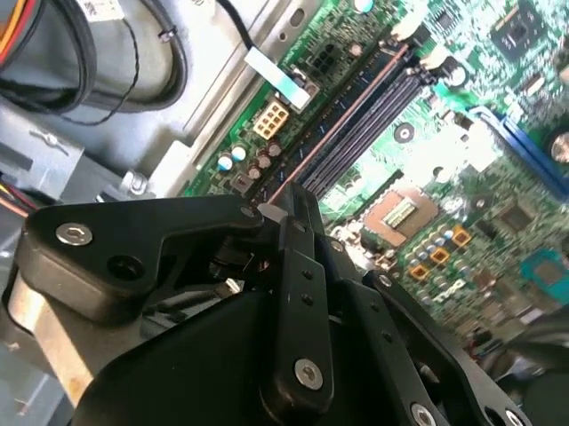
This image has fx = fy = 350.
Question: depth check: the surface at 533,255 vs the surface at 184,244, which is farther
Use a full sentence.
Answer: Of the two, the surface at 533,255 and the surface at 184,244, the farther is the surface at 533,255.

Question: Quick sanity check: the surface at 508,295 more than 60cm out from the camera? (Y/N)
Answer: N.

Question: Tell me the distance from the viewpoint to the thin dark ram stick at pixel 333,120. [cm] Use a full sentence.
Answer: The thin dark ram stick at pixel 333,120 sits 16.8cm from the camera.

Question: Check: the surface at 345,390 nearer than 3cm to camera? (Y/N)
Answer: N.

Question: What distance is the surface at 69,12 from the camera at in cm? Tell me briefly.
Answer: The surface at 69,12 is at a depth of 14.8cm.

